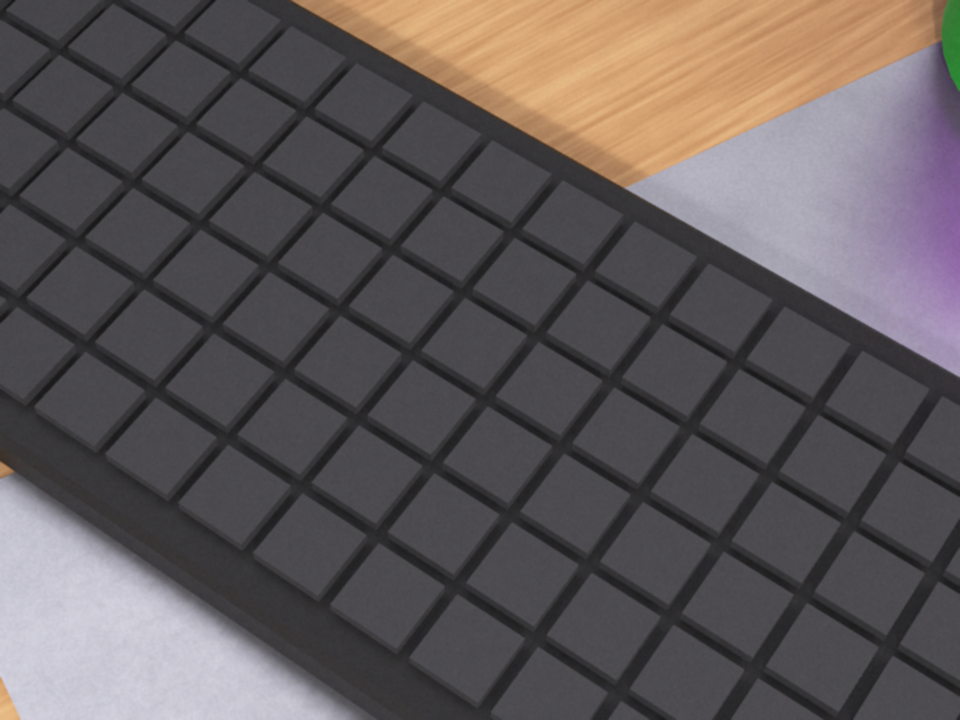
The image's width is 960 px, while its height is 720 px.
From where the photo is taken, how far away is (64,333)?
1.313ft

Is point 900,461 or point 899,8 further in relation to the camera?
point 899,8

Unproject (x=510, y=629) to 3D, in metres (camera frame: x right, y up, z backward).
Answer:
(0.006, -0.052, -0.365)

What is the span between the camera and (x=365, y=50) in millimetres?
441

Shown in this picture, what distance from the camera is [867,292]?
0.427 metres

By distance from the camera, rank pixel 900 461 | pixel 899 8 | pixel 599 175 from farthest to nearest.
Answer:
pixel 899 8, pixel 599 175, pixel 900 461

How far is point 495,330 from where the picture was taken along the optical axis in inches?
15.72

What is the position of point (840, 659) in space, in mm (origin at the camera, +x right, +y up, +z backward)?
(69, -58, -363)

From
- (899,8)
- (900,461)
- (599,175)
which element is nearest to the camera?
(900,461)

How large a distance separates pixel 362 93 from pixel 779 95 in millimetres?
102

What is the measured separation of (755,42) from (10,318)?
0.630ft

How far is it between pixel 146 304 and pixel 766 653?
14.8 centimetres

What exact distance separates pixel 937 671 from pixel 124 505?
0.164m

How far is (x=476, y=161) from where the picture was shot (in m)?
0.422

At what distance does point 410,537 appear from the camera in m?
0.375

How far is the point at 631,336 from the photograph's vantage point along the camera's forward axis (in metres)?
0.399

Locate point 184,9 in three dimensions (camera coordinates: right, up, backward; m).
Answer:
(-0.069, 0.082, -0.442)

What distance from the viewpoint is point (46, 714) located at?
1.221ft

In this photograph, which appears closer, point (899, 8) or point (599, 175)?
point (599, 175)

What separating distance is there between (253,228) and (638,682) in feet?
0.429

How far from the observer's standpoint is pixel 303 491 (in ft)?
1.255

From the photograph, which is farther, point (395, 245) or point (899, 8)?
point (899, 8)

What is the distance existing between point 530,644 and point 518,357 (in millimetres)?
65
